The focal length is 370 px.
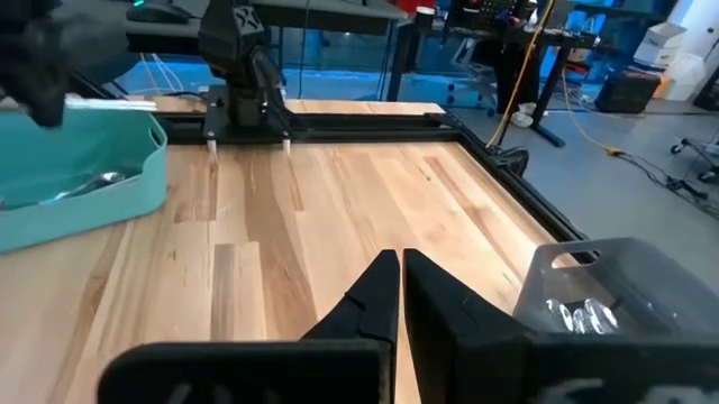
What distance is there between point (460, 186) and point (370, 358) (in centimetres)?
52.6

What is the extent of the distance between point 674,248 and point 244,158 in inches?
95.37

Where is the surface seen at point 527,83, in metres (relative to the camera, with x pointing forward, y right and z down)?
(3.016, 1.337, -0.982)

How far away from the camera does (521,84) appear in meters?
2.948

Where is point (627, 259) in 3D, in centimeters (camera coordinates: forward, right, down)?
(35.2, 25.4, 5.7)

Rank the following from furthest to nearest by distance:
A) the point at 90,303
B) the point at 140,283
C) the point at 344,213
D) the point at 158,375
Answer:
the point at 344,213 > the point at 140,283 > the point at 90,303 > the point at 158,375

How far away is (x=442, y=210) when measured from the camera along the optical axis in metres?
0.486

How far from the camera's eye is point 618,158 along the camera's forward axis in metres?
2.919

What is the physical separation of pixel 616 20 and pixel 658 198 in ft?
9.319

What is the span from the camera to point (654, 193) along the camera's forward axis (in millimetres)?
2515

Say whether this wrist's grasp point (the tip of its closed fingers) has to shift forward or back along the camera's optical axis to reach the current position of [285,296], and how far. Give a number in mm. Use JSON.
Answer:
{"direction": "forward", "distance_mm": 228}

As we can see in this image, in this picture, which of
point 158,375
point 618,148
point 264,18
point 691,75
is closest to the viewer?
point 158,375

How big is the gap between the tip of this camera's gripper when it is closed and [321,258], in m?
0.284

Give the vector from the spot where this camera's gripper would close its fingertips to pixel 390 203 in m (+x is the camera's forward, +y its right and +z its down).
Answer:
(0.373, 0.021, -0.016)

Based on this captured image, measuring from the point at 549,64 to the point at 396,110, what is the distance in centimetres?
294.2

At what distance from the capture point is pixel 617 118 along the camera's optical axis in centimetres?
373.7

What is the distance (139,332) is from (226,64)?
342mm

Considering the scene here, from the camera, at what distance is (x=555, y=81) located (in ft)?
9.856

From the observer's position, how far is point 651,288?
34.8cm

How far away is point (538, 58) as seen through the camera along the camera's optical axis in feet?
9.278

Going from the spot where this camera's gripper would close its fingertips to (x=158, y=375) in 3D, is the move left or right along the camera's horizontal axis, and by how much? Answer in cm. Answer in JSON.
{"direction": "left", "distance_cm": 3.1}

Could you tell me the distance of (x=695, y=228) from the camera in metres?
2.214

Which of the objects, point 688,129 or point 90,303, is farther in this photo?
point 688,129

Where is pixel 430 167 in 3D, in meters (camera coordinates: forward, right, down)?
(0.577, 0.102, -0.054)

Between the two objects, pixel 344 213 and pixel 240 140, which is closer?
pixel 344 213

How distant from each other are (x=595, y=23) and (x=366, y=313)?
198.13 inches

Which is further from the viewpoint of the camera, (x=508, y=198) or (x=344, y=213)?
(x=508, y=198)
